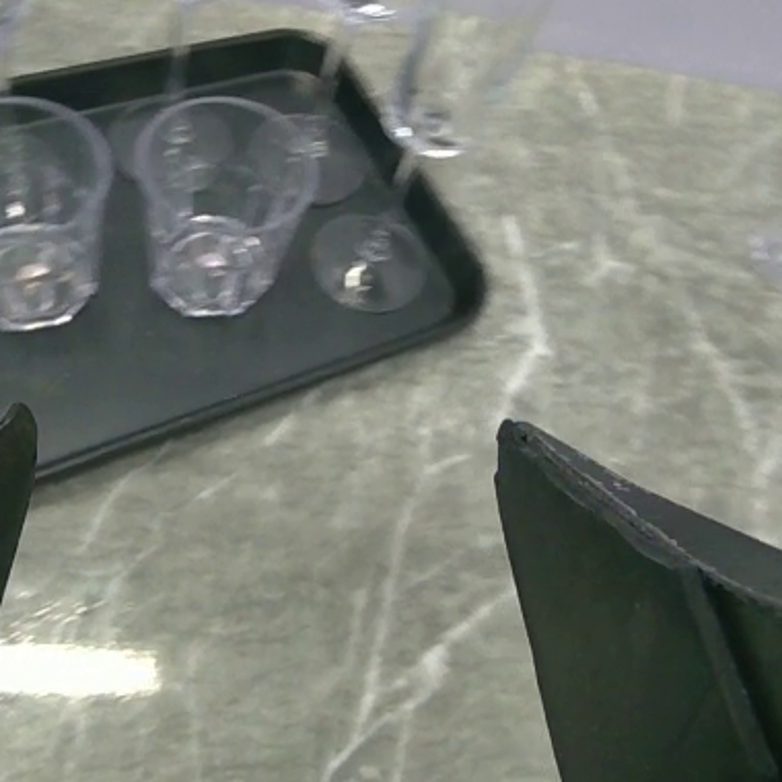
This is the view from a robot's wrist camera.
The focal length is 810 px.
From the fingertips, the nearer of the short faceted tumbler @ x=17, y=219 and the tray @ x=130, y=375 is the tray.
